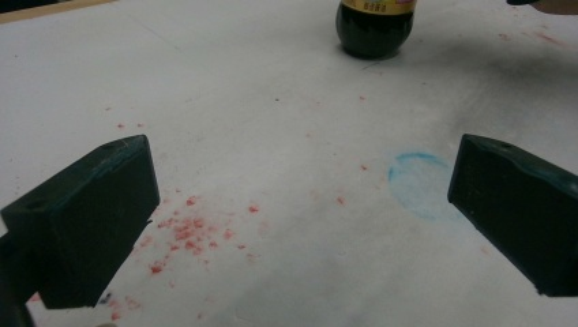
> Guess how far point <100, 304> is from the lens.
4.7 in
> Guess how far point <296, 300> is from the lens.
4.8 in
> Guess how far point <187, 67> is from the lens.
9.8 in
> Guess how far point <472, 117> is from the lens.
8.3 in
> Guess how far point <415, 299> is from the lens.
4.9 in
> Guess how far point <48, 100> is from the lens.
8.3 in
